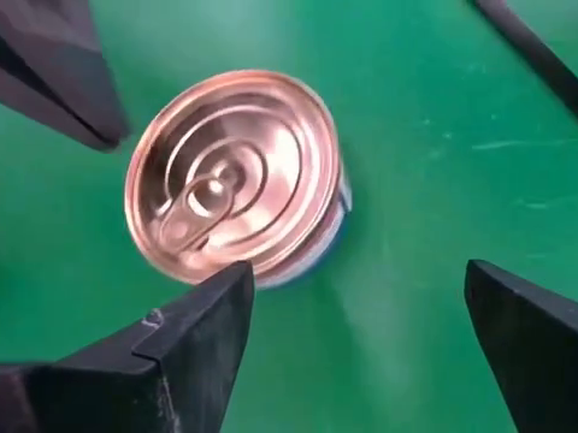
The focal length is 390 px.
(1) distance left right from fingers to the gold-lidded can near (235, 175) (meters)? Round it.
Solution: Just about 0.05 meters left.
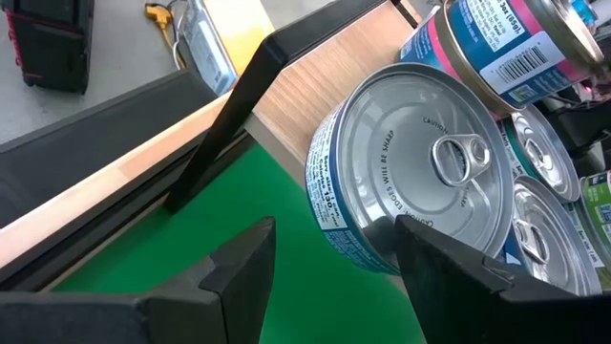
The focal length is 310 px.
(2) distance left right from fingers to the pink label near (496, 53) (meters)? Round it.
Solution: Just about 0.09 meters right.
